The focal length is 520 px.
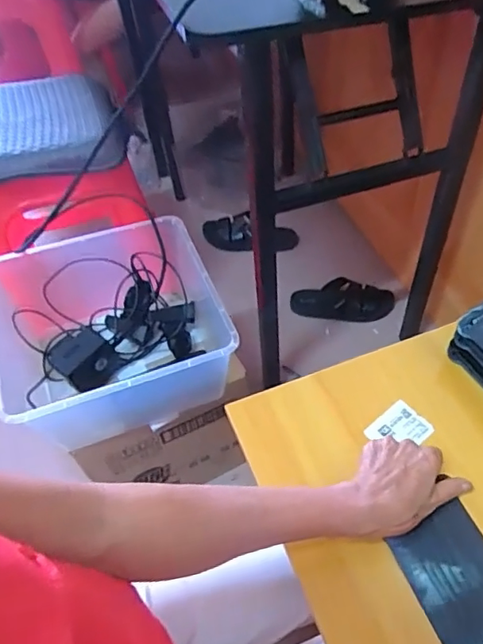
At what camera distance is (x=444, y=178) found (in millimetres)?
904

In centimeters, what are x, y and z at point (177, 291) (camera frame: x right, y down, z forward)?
(-10.3, -4.6, 98.7)

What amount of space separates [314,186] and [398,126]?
162 millimetres

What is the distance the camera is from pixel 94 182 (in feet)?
3.105

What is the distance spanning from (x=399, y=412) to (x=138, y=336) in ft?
1.575

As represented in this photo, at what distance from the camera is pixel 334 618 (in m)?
0.476

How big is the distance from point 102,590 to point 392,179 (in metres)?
0.716

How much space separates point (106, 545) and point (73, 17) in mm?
1704

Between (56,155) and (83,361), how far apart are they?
37.4 cm

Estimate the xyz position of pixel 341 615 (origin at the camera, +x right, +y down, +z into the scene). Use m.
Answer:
(0.099, 0.285, 0.474)

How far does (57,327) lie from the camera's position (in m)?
0.926

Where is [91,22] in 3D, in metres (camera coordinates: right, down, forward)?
(-0.406, -0.851, 1.666)

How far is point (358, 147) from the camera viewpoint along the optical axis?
82.9 centimetres

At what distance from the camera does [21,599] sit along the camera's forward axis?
9.80 inches

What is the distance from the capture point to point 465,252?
0.974 meters

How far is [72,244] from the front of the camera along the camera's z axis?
85.8cm

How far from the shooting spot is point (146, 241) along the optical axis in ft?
2.867
